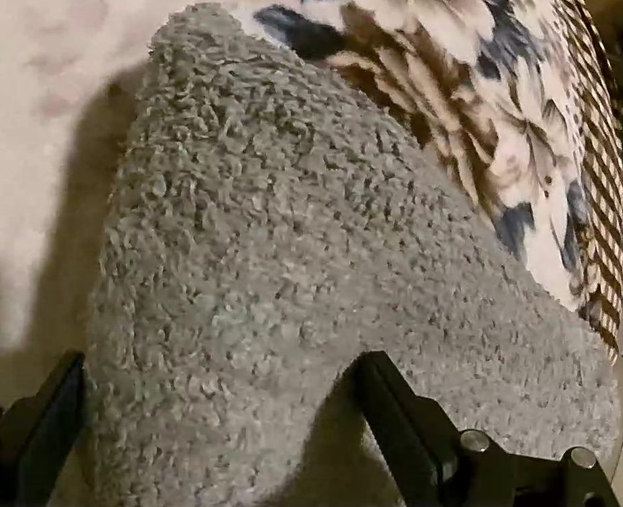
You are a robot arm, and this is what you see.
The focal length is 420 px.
Prompt: How far back is point (420, 72) relative to point (286, 421), as seen by the camera, in centimeters? Use a full sentence.
Response: The range offset of point (420, 72) beyond point (286, 421) is 13.0 cm.

Prompt: is point (123, 30) behind point (505, 216) depth-wise
Response: nope

Prompt: Compared with point (435, 143), is point (311, 139) closer to the camera?
Response: yep

Prompt: Length of the straight line joining point (420, 72) and point (273, 484), in centimeters? Use a full sentence.
Response: The 3D distance between point (420, 72) and point (273, 484) comes to 23.3 cm.

Prompt: Say how far point (123, 30) is from point (286, 421). In centimeters, please. Use a full sentence.
Response: The segment joining point (123, 30) and point (286, 421) has a length of 16.1 cm.

Prompt: If I drew a straight line from point (435, 143) to point (505, 216), how long would it be, in centimeters? Use a full sentence.
Response: The Euclidean distance from point (435, 143) to point (505, 216) measures 8.1 cm.

